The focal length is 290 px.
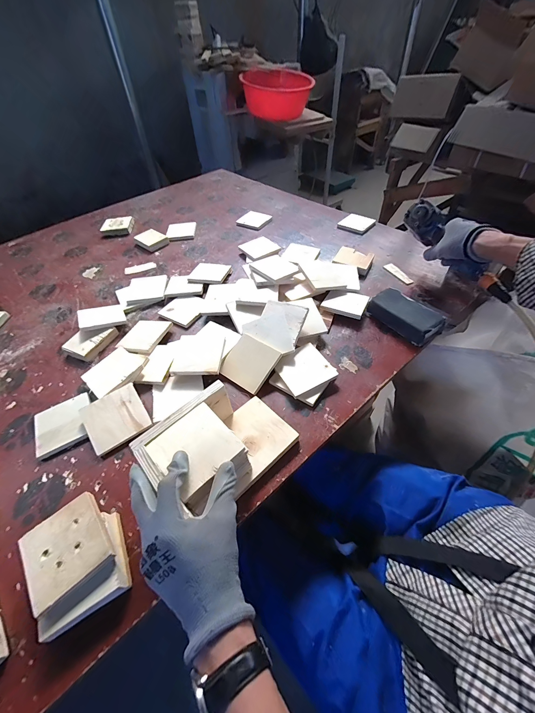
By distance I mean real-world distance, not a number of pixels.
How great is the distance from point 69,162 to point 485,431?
2.341 meters

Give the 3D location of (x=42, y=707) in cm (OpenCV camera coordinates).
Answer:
(-22.3, 34.8, 28.2)

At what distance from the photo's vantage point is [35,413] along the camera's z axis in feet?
1.684

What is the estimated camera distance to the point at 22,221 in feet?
5.578

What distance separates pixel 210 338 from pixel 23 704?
0.493m

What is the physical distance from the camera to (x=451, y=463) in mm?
634

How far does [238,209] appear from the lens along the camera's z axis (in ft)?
3.352

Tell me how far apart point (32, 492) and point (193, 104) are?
198.0 centimetres

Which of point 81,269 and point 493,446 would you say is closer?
point 493,446

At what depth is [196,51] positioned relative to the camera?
144.2 cm

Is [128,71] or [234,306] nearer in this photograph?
[234,306]

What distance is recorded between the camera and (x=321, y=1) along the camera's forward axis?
173.8cm

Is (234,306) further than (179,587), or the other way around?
(234,306)

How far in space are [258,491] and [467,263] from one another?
54.9cm

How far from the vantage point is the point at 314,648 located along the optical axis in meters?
0.363

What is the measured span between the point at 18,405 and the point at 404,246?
0.981m

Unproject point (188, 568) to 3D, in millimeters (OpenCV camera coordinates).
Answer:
(-74, 197, 264)

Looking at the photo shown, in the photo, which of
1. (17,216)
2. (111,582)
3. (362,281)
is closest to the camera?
(111,582)

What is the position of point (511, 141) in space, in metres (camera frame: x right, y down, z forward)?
(0.926, -0.817, 1.083)

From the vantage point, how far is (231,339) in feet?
1.829

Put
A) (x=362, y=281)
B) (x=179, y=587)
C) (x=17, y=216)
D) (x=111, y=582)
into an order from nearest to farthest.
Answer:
(x=179, y=587) → (x=111, y=582) → (x=362, y=281) → (x=17, y=216)

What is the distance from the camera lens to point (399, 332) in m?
0.577

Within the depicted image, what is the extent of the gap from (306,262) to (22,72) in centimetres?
173.9
